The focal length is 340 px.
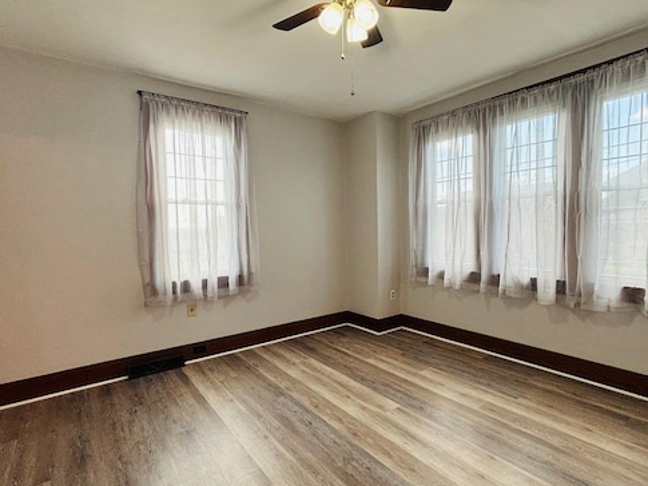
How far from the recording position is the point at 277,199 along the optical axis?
3.90 meters

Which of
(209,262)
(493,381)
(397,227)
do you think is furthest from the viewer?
(397,227)

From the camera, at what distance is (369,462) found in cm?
180

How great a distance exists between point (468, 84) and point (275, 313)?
3.09m

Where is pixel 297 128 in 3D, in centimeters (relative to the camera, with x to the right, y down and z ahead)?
(-28, -133, 402)

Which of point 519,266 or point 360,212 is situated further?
point 360,212

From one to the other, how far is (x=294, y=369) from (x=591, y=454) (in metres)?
2.19

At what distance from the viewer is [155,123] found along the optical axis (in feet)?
10.4

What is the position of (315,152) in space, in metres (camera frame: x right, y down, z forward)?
(-0.06, -1.09, 4.16)

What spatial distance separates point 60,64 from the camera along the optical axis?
286 cm

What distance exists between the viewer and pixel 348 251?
4436mm

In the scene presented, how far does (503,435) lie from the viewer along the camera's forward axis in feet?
6.36

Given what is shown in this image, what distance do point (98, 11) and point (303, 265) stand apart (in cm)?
276

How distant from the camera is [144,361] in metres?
3.16

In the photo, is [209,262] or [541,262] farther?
[209,262]

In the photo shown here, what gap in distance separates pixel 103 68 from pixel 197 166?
3.28 ft

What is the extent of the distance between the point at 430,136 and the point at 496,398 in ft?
8.67

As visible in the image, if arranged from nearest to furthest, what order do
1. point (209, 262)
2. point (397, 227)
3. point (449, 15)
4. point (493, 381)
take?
1. point (449, 15)
2. point (493, 381)
3. point (209, 262)
4. point (397, 227)

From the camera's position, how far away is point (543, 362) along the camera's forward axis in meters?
2.78

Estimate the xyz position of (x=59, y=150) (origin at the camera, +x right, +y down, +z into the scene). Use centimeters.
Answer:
(-202, -72, 286)

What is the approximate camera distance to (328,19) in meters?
1.72

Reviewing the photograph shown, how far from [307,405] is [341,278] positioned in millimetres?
2117

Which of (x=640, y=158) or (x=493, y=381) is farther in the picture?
(x=493, y=381)
